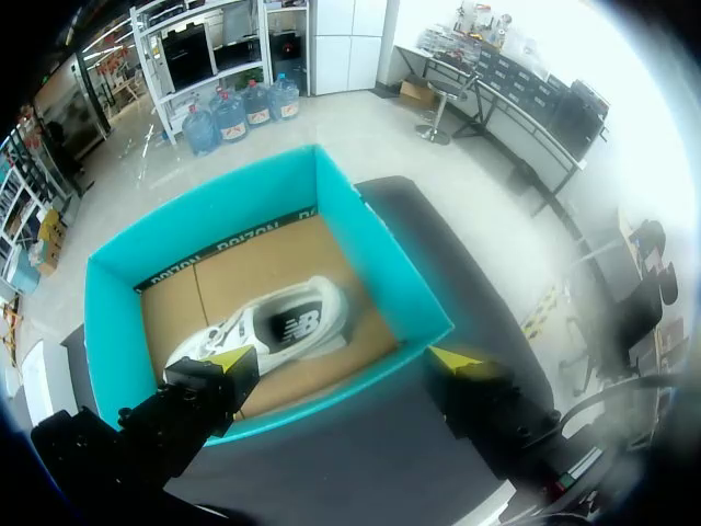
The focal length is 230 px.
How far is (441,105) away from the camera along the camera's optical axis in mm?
1601

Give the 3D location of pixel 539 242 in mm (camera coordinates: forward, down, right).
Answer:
(1443, -196, 1679)

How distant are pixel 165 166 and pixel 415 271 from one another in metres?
2.472

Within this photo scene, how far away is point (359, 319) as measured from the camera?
335 mm

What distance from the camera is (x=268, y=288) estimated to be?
350mm

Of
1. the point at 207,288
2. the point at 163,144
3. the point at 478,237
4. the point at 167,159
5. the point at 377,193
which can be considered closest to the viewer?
the point at 207,288

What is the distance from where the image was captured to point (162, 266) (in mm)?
313

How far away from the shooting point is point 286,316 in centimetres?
28.3

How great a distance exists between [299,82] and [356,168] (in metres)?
1.531

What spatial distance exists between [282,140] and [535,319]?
7.905ft

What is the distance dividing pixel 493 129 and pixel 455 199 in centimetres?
148.3

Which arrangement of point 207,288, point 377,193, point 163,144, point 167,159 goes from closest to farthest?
point 207,288 → point 377,193 → point 167,159 → point 163,144

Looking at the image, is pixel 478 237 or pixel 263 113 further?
pixel 263 113

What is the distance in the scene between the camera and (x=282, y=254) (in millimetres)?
377

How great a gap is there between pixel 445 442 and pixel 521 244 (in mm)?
1763

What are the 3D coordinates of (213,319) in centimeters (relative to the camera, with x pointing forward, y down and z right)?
(32.0, 8.6, -20.8)

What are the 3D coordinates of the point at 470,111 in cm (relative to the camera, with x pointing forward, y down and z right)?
(204.5, -189.2, 155.8)

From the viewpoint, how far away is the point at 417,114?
211.2 centimetres

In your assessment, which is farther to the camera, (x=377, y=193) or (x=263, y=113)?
(x=263, y=113)

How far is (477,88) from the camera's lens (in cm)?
145.6

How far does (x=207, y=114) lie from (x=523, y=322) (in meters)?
2.877

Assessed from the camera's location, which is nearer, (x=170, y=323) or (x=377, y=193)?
(x=170, y=323)

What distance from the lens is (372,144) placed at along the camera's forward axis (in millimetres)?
1774
